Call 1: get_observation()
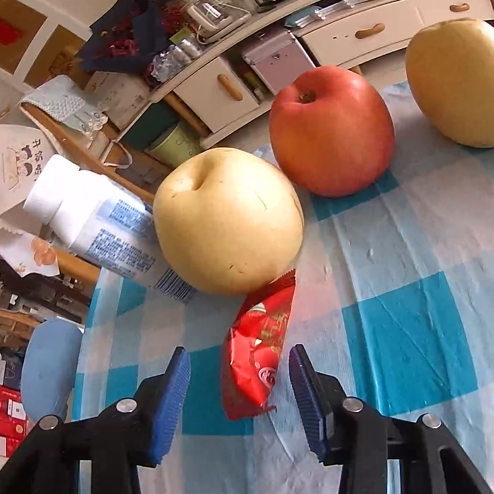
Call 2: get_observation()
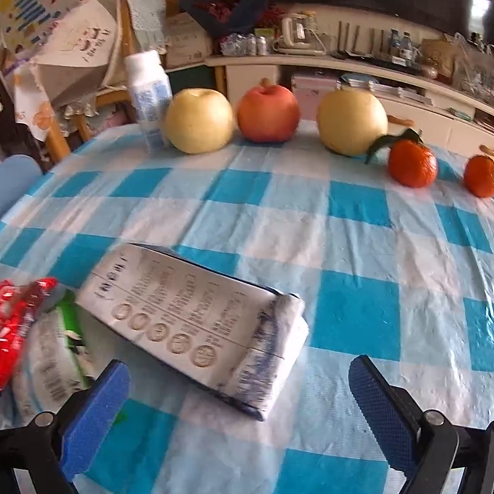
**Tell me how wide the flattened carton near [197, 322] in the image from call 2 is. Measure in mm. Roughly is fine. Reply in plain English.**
Width-wise, the flattened carton near [197, 322] in the image from call 2 comes in at 54mm.

